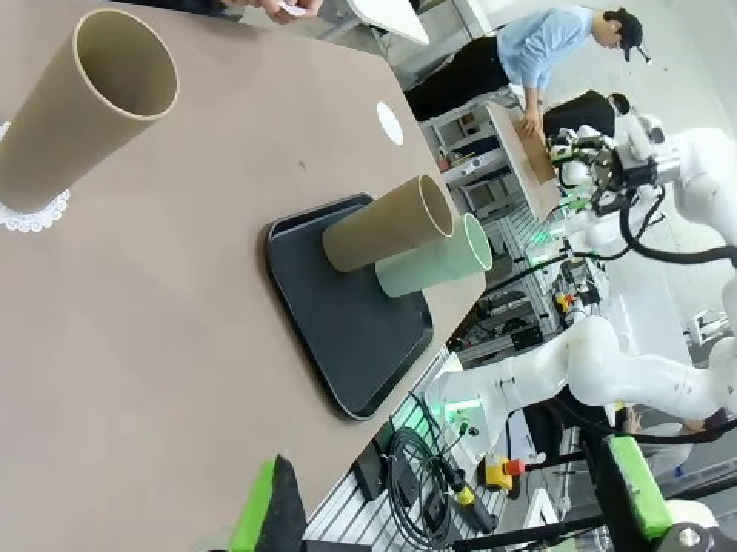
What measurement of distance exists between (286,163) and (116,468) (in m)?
0.469

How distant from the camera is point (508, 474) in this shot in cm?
121.4

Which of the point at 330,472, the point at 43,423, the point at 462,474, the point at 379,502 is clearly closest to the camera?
the point at 43,423

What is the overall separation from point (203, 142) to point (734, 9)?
439.2cm

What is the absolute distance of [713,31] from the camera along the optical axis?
374.9 centimetres

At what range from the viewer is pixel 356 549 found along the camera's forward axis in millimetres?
760

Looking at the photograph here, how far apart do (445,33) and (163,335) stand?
3831 millimetres

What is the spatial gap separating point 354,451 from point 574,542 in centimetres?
86.2

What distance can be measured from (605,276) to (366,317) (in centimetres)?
243.1

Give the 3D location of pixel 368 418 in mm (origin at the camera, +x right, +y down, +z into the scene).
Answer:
(-1, 173, 659)

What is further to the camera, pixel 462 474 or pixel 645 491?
pixel 462 474

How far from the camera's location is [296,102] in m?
0.812

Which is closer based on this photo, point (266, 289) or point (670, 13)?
point (266, 289)

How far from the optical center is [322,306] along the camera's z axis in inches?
26.92

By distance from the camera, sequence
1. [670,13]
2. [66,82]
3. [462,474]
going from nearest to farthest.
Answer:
[66,82], [462,474], [670,13]

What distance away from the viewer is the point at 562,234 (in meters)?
2.643

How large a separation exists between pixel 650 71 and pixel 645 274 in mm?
2362

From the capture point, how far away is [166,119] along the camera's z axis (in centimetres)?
56.1

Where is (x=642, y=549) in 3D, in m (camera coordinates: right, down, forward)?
(0.050, 0.051, 0.085)

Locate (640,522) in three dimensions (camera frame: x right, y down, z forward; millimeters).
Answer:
(50, 46, 88)

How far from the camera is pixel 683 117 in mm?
4219

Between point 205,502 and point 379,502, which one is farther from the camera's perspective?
point 379,502

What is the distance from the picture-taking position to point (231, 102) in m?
0.669
